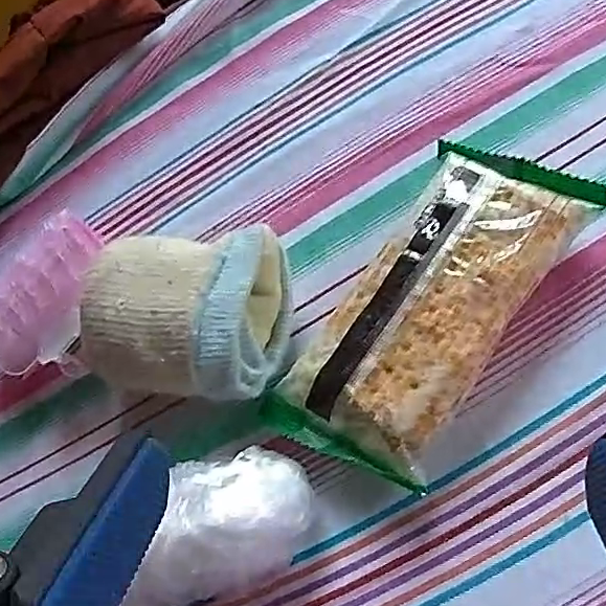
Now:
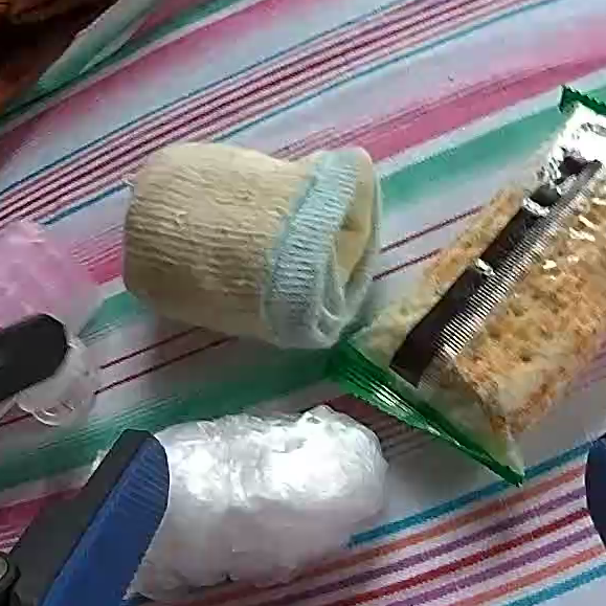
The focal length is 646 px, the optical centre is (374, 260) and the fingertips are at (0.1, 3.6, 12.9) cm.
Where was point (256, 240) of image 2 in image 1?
[180, 316]
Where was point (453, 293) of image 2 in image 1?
[350, 338]
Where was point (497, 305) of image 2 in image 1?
[385, 343]
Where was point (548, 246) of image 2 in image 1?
[426, 287]
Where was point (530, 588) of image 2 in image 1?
[449, 583]
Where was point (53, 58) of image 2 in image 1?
[9, 170]
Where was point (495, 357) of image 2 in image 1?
[388, 388]
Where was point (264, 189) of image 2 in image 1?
[183, 272]
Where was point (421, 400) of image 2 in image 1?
[335, 432]
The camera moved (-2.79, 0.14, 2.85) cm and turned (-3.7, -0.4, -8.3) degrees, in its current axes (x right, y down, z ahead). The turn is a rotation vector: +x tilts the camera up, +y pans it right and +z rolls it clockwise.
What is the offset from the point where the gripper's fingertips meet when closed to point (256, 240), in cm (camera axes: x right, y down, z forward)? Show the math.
Match in image 1: (180, 316)
Lens distortion: too large to triangulate
Depth by eye ≈ 15.9 cm
Right of the camera = (x - centre x) × depth / focal length = (256 - 374) × 15.9 / 646 = -2.9 cm
Down from the camera = (y - centre y) × depth / focal length = (240 - 260) × 15.9 / 646 = -0.5 cm
From the fingertips = (right, down, depth) - fingertips = (-2.9, -0.5, 15.9) - (0.1, 3.6, 12.9) = (-3.0, -4.1, 3.0) cm
Is that point where the fingertips would close? no
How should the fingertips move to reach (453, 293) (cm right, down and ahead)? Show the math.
Match in image 1: (350, 338)
Lens distortion: small
Corrected for the turn = (350, 338) rotated by (3.7, 0.4, 8.3) degrees = (347, 292)
Parallax in x = 347 - 453 = -106 px
Pixels from centre = 347 - 374 = -27 px
Depth = (focal length × move right - pixels from centre × move ahead) / parallax = (646 × (-2.79) - (-27) × 2.85) / (-106) = (-1802.34 - (-76.95)) / (-106) = -1725.39 / (-106) = 16.3 cm
Right of the camera = (x - centre x) × depth / focal length = (453 - 374) × 16.3 / 646 = 2.0 cm
Down from the camera = (y - centre y) × depth / focal length = (293 - 260) × 16.3 / 646 = 0.8 cm
From the fingertips = (right, down, depth) - fingertips = (2.0, 0.8, 16.3) - (0.1, 3.6, 12.9) = (1.9, -2.8, 3.4) cm
Is that point where the fingertips would close? no
